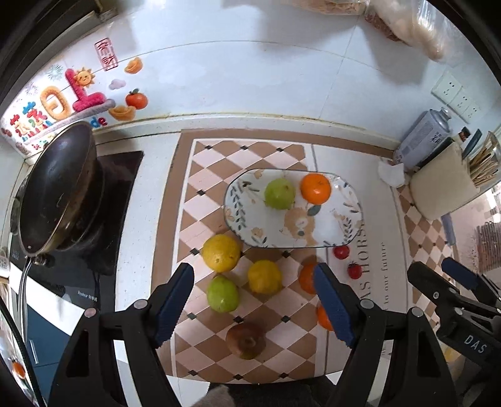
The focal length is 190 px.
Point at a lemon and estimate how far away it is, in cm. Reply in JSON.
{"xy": [263, 274], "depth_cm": 28.0}
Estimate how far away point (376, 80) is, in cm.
27.5
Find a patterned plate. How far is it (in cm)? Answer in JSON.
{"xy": [334, 222], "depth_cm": 36.5}
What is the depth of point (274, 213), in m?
0.366
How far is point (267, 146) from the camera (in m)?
0.436
